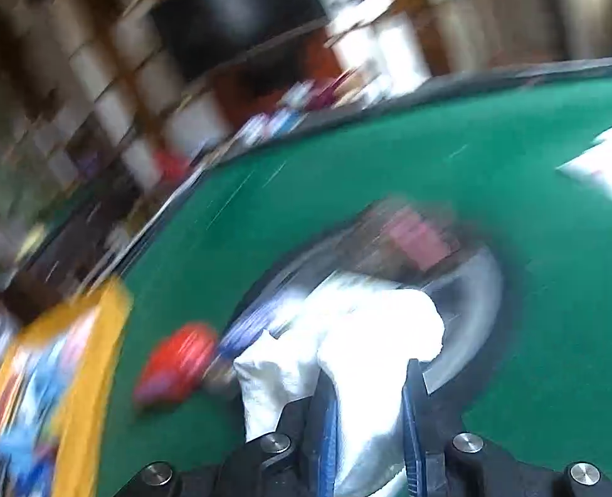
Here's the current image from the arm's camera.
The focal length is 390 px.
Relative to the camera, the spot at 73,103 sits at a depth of 305.7 cm.
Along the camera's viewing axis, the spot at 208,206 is 59.3 cm out.
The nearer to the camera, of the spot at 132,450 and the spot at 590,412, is the spot at 590,412.
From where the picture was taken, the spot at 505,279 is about 21.4 cm away.
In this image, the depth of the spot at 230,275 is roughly 38.9 cm.
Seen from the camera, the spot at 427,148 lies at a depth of 40.0 cm.
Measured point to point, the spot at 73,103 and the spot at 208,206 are 351.4 cm apart.
